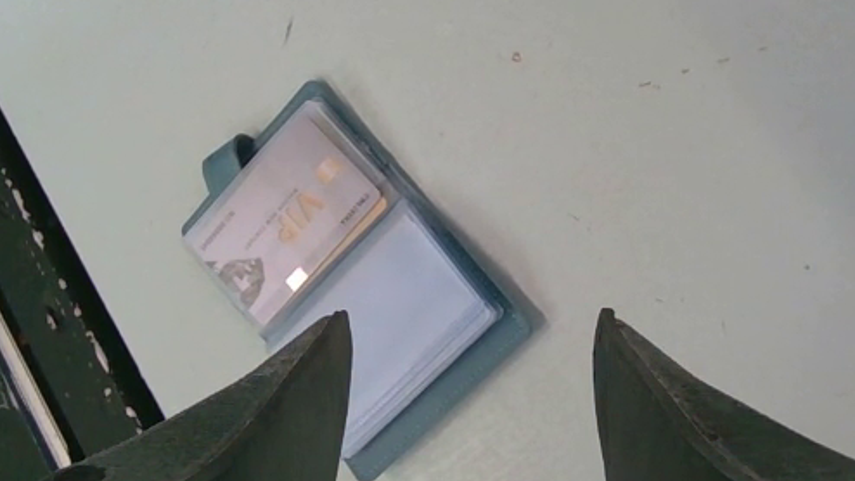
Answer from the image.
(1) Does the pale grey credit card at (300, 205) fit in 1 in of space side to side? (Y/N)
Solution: N.
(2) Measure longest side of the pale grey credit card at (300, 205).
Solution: About 3.4 in.
